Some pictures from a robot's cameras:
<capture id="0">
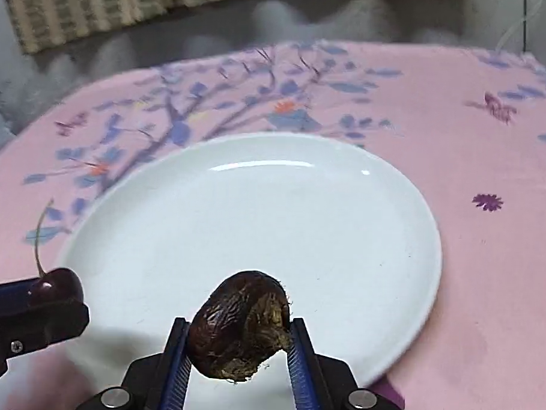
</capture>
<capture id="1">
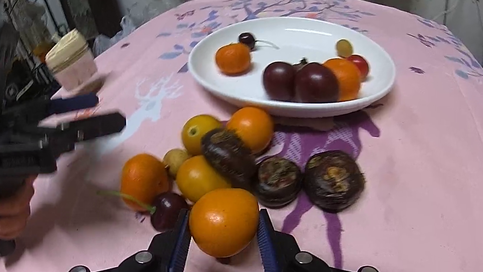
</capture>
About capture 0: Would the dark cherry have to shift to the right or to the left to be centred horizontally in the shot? Right.
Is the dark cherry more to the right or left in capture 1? Right.
